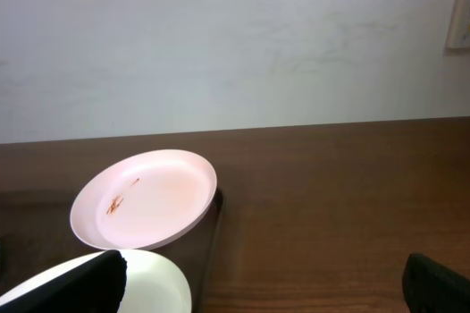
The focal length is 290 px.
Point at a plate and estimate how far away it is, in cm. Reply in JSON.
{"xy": [143, 202], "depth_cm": 39.9}
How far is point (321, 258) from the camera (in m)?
0.310
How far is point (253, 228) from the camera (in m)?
0.355
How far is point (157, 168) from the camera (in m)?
0.453
